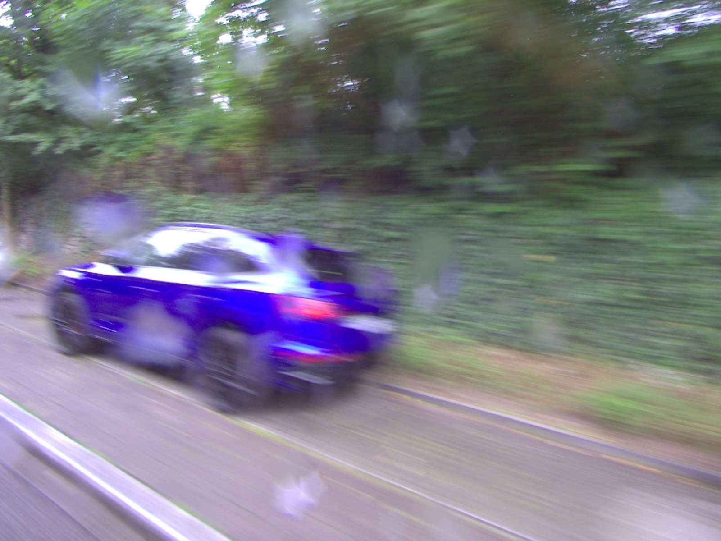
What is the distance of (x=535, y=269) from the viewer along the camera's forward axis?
18.8ft

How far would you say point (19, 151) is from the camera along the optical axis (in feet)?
45.7

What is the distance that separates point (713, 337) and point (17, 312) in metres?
10.3

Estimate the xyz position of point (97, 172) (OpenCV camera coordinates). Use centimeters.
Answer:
(-717, -257, 1274)

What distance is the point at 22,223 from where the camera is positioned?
1561 cm

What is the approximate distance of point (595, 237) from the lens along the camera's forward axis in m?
5.20

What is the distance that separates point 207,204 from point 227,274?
20.0ft

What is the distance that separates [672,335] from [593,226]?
4.87 ft

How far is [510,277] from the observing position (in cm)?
590

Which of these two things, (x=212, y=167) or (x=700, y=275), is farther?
(x=212, y=167)

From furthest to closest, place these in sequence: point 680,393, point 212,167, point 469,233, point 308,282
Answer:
point 212,167
point 469,233
point 680,393
point 308,282

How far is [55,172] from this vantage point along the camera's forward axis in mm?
14420

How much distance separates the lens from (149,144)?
10686 millimetres

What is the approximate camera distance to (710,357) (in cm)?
458

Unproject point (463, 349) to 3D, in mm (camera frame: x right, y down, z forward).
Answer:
(1394, 1024, 5900)

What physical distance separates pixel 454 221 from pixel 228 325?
3.53 m

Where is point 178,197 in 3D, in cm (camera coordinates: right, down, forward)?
(-411, -160, 1048)

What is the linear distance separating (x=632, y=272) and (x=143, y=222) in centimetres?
1022

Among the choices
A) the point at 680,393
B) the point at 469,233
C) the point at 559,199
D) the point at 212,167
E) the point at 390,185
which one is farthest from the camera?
the point at 212,167

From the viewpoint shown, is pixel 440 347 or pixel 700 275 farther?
pixel 440 347

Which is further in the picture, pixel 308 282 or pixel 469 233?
pixel 469 233

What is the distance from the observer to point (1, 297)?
9.73 metres

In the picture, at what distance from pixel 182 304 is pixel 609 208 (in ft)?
16.3
